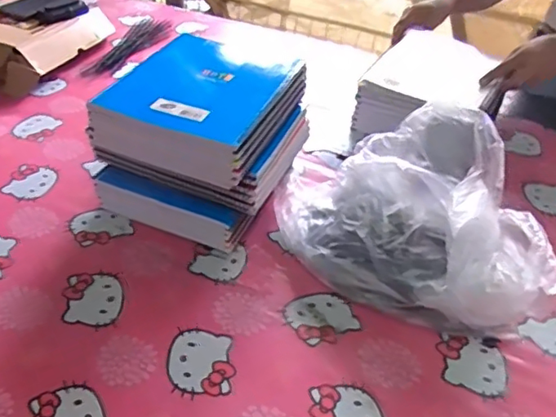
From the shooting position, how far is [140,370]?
593mm

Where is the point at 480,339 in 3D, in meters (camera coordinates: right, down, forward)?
(0.231, 0.150, 0.680)

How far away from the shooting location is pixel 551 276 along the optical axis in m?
0.597

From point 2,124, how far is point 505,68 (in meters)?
0.862

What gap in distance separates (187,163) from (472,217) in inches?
13.09

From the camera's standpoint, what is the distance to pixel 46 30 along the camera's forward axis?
1.067 m

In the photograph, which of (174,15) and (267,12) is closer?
(174,15)

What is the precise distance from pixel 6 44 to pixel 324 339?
79.1 centimetres

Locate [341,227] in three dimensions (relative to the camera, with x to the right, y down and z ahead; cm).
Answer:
(7.7, 2.3, 71.6)

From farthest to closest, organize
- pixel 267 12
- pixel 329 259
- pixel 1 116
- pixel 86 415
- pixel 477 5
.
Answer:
pixel 267 12, pixel 477 5, pixel 1 116, pixel 329 259, pixel 86 415

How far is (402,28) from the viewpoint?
3.727 feet

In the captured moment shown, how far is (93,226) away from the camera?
0.757 metres

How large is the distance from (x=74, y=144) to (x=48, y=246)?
0.764 ft

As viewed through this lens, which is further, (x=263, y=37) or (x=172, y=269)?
(x=263, y=37)

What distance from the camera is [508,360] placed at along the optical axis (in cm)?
66.5

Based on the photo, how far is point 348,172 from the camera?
0.765 m

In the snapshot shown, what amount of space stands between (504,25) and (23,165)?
1.360m

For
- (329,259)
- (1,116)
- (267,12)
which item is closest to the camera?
(329,259)

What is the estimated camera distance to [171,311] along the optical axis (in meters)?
0.658

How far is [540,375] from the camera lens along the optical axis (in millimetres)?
652

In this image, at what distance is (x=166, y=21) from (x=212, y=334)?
0.929 m

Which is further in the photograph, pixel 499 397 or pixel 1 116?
pixel 1 116

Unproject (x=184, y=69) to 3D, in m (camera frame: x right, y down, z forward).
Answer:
(-0.131, -0.193, 0.759)
